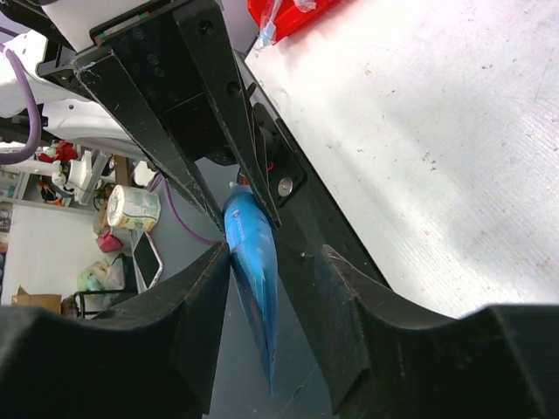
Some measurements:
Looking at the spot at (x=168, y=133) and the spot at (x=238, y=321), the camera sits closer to the spot at (x=168, y=133).
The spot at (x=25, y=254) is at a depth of 2.368m.
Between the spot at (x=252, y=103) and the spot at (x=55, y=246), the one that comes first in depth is the spot at (x=252, y=103).
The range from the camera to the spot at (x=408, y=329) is 0.049m.
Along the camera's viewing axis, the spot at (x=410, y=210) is 0.369m out.
